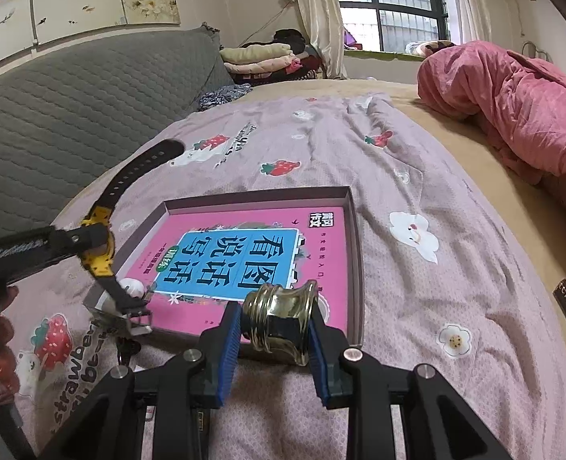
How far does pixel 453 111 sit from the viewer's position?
595 millimetres

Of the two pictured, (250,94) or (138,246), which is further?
(250,94)

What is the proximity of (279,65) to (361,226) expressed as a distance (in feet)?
5.42

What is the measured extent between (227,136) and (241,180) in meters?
0.28

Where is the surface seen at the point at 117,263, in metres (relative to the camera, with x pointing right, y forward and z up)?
(-0.224, 0.276, -0.042)

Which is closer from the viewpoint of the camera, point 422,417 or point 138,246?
point 422,417

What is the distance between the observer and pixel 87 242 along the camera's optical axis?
14.5cm

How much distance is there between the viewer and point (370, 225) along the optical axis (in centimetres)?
29.2

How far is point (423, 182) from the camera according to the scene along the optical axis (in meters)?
0.34

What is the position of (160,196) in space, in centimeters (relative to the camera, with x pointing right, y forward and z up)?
(-23.9, 43.7, 6.8)

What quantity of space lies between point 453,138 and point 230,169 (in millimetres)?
577

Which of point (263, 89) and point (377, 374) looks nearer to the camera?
point (377, 374)

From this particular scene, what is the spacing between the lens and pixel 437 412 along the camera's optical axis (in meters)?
0.04

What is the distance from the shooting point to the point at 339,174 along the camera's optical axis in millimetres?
397

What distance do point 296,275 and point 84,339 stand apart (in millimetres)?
270

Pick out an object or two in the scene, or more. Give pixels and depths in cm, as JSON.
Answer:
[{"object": "pink workbook", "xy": [252, 253], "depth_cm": 28.2}, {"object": "brass fitting", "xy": [280, 317], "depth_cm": 10.5}]

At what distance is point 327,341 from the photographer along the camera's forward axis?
0.08 m

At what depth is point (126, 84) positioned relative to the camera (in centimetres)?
72.4
